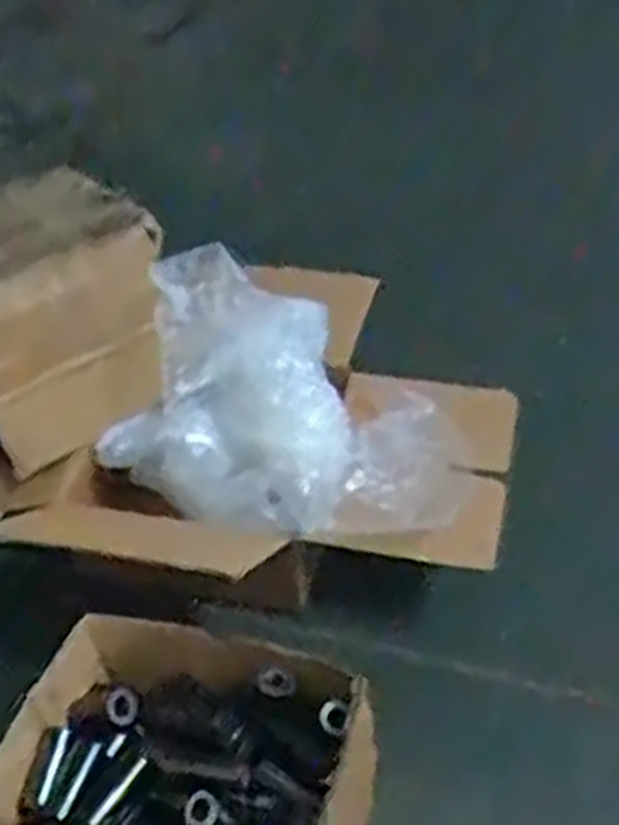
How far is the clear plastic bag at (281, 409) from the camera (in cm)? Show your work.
Opposite edges: (154, 311), (465, 495)
Real span ≈ 29.6 cm
Span in the image = sqrt((465 - 154)^2 + (495 - 311)^2) = 361 px
Focal length ≈ 1100 px
Distance = focal length * real span / span in the image = 1100 * 29.6 / 361 = 90.2 cm
